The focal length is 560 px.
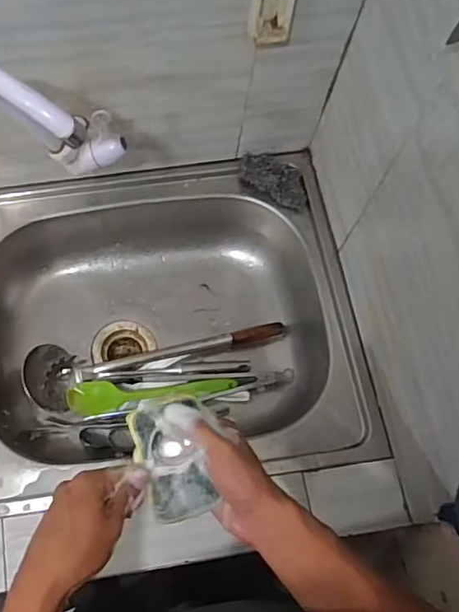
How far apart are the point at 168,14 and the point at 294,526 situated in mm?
557

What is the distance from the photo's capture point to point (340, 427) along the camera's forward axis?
0.766 meters

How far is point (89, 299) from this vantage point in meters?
0.923

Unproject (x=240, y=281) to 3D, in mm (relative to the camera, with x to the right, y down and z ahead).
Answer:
(12, -37, 978)

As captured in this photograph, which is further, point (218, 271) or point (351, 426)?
point (218, 271)

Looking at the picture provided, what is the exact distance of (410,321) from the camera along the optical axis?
677 mm

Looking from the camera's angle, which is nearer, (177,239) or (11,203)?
(11,203)

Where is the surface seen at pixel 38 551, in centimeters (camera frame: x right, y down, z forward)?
(-15.8, 20.2, 43.0)

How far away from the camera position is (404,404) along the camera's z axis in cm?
70.8

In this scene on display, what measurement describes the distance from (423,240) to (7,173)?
60.4cm

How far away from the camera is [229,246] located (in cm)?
98.6

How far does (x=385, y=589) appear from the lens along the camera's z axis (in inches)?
18.11

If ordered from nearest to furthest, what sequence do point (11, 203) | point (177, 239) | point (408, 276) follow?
point (408, 276)
point (11, 203)
point (177, 239)

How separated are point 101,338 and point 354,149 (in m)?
0.475

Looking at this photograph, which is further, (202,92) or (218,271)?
(218,271)

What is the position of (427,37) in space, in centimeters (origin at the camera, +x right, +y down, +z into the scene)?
(18.7, -25.8, 59.1)

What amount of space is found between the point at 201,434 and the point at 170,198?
1.734 ft

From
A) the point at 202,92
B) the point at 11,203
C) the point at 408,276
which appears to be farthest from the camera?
the point at 11,203

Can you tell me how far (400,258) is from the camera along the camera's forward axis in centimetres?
68.2

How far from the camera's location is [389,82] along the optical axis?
2.179ft

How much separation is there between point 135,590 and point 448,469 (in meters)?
0.796

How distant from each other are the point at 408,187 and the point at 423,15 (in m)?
0.165

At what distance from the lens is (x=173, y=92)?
29.65 inches
